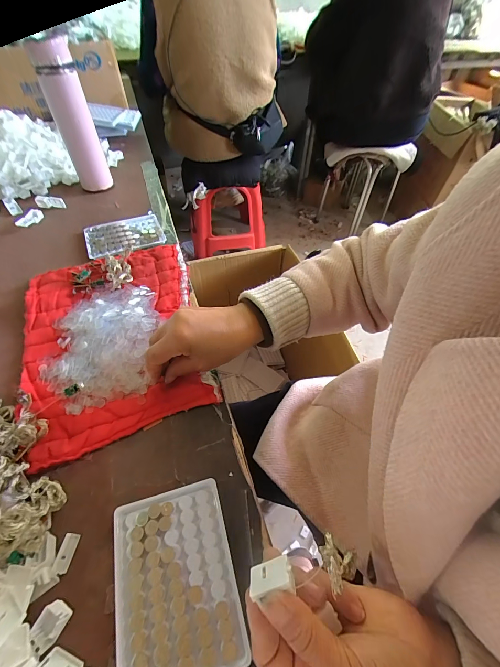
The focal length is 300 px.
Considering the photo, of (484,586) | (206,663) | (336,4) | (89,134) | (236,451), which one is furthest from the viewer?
(336,4)

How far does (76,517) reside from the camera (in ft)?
0.895

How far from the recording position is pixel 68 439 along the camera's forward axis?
0.311 m

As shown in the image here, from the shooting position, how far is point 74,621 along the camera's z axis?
0.229 m

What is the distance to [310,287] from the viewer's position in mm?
335

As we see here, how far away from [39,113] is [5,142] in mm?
233

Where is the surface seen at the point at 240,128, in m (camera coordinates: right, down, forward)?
(-0.036, -0.772, 1.113)

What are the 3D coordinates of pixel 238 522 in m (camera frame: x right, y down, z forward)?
(-0.011, 0.175, 0.274)

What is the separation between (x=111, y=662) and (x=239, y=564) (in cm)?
10.9

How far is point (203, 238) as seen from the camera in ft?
4.895

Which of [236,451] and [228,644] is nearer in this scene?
[228,644]

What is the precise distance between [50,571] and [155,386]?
0.581 feet

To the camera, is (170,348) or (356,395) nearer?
(170,348)

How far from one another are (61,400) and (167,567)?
0.206 metres

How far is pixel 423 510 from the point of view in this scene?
179 mm

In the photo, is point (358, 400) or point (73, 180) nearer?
point (358, 400)

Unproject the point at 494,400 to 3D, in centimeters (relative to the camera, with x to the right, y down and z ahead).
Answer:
(12.3, 3.4, 14.9)

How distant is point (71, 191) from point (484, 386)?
2.526 feet

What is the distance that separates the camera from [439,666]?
6.72 inches

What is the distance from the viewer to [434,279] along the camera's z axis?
0.197m

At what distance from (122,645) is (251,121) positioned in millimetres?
1345

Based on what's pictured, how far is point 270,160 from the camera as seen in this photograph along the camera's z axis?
6.172ft

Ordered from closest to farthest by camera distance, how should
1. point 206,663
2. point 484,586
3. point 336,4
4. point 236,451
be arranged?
point 484,586 < point 206,663 < point 236,451 < point 336,4
